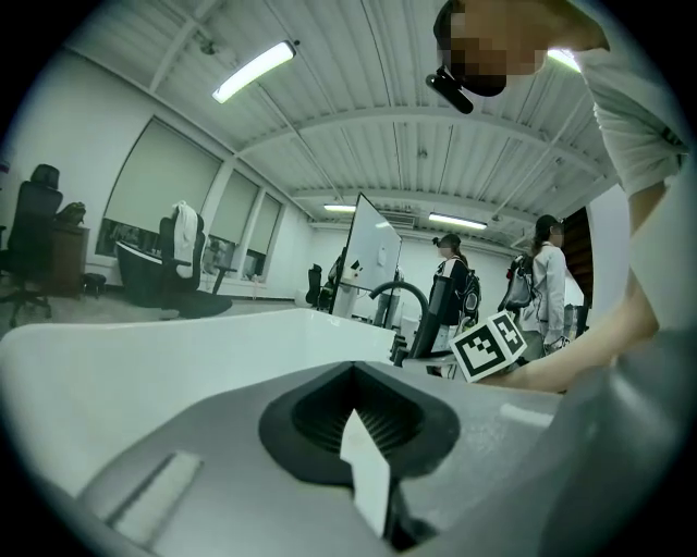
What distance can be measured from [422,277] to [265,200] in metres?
4.083

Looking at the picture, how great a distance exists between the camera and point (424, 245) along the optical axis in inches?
152.14

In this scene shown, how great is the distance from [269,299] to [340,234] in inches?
97.57

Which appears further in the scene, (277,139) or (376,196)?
(376,196)

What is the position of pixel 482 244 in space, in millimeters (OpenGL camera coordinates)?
(3126, 810, -3227)

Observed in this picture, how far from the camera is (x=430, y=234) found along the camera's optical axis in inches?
143.14

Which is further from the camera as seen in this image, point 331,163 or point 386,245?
point 331,163

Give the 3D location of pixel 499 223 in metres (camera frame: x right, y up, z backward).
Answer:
(3.078, 1.140, -2.619)

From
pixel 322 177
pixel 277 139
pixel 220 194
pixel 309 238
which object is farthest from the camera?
pixel 309 238

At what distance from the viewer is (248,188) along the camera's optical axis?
2.793 m

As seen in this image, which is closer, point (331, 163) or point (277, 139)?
point (277, 139)

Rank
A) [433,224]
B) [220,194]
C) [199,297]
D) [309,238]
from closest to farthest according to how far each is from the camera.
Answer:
[199,297], [220,194], [433,224], [309,238]

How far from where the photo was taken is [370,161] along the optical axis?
230.6 centimetres

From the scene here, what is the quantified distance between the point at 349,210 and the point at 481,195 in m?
2.758

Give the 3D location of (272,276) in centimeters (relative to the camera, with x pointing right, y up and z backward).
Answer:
(-188.4, 3.7, -375.7)

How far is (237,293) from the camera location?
9.664 feet

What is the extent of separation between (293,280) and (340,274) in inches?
132.26

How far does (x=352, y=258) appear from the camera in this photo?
146.8 cm

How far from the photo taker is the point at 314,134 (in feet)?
6.227

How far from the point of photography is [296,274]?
4.490m

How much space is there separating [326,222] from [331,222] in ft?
0.528

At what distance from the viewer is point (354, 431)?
0.405 m

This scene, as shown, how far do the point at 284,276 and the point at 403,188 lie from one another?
343.1 centimetres
